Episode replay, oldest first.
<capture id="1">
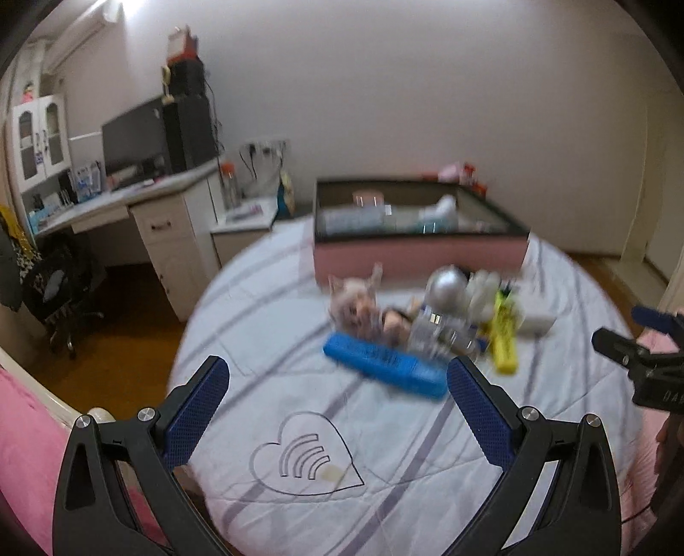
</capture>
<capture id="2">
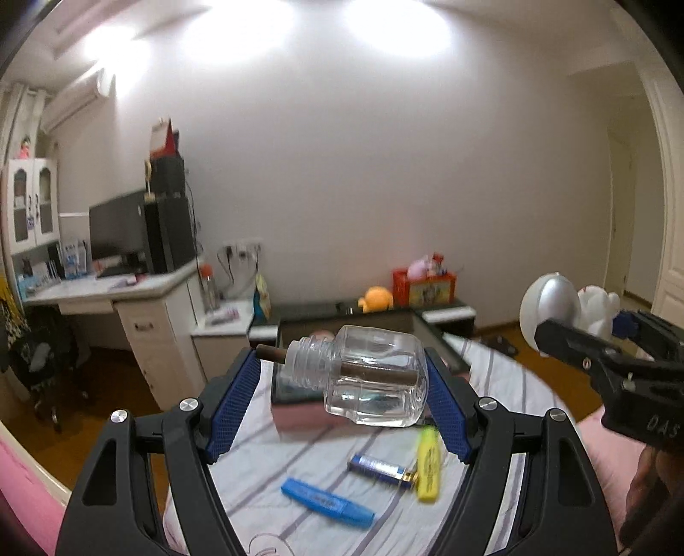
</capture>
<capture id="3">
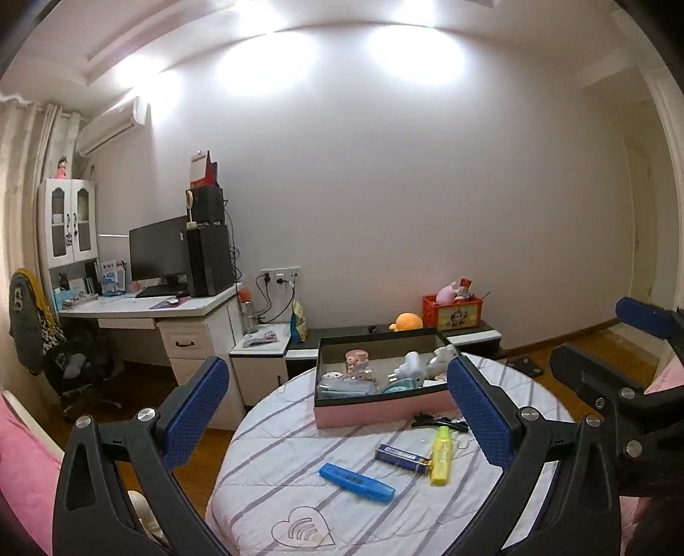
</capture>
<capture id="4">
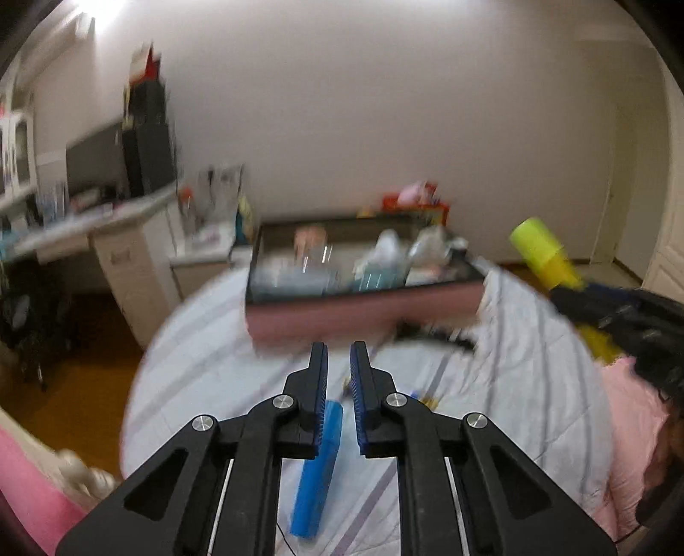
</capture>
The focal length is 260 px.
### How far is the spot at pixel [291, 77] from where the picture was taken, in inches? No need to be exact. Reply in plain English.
Looking through the camera, the spot at pixel [291, 77] is about 40 inches away.

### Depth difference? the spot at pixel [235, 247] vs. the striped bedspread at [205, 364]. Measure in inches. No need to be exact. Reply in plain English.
The depth of the spot at pixel [235, 247] exceeds that of the striped bedspread at [205, 364] by 38 inches.

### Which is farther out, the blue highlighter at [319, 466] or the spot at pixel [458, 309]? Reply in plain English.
Of the blue highlighter at [319, 466] and the spot at pixel [458, 309], the one with the larger depth is the spot at pixel [458, 309].

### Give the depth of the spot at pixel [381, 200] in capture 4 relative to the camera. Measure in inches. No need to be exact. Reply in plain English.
The spot at pixel [381, 200] in capture 4 sits 57 inches from the camera.

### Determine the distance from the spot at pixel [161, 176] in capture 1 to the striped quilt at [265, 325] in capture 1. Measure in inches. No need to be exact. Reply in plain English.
The distance separating the spot at pixel [161, 176] in capture 1 and the striped quilt at [265, 325] in capture 1 is roughly 50 inches.

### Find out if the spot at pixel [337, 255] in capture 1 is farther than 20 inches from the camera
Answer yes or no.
no

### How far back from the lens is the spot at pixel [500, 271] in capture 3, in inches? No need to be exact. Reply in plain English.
The depth at the spot at pixel [500, 271] in capture 3 is 61 inches.

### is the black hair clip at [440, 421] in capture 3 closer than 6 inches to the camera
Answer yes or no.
no

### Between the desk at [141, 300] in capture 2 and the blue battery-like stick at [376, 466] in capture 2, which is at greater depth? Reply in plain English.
As for the desk at [141, 300] in capture 2 and the blue battery-like stick at [376, 466] in capture 2, the farther away is the desk.

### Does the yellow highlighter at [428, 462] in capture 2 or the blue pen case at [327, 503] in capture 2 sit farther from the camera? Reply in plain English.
Comparing how far the yellow highlighter at [428, 462] in capture 2 and the blue pen case at [327, 503] in capture 2 are from the camera, the farther is the yellow highlighter.

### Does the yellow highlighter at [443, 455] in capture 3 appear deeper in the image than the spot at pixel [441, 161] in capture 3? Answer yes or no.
no

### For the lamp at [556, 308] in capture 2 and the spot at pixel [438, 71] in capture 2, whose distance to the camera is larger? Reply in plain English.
Of the lamp at [556, 308] in capture 2 and the spot at pixel [438, 71] in capture 2, the one farther from the camera is the spot at pixel [438, 71] in capture 2.

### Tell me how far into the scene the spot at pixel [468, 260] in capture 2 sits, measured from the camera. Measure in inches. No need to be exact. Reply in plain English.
The spot at pixel [468, 260] in capture 2 has a depth from the camera of 63 inches.

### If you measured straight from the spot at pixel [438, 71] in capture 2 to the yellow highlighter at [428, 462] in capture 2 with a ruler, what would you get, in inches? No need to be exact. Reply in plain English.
The spot at pixel [438, 71] in capture 2 and the yellow highlighter at [428, 462] in capture 2 sit about 76 inches from each other.

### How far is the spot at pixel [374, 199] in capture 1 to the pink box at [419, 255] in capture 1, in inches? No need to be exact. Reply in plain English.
Taking depth into account, the spot at pixel [374, 199] in capture 1 and the pink box at [419, 255] in capture 1 are 5 inches apart.

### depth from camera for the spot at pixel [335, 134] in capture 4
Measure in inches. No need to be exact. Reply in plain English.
From where the picture was taken, the spot at pixel [335, 134] in capture 4 is about 48 inches away.

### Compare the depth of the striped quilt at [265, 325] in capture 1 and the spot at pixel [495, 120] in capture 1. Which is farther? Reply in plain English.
In terms of distance to the camera, between the striped quilt at [265, 325] in capture 1 and the spot at pixel [495, 120] in capture 1 the larger belongs to the spot at pixel [495, 120] in capture 1.

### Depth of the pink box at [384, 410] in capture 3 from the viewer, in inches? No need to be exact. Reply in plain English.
Seen from the camera, the pink box at [384, 410] in capture 3 lies at a depth of 15 inches.

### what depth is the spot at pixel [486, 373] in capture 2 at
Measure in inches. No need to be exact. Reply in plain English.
The depth of the spot at pixel [486, 373] in capture 2 is 15 inches.

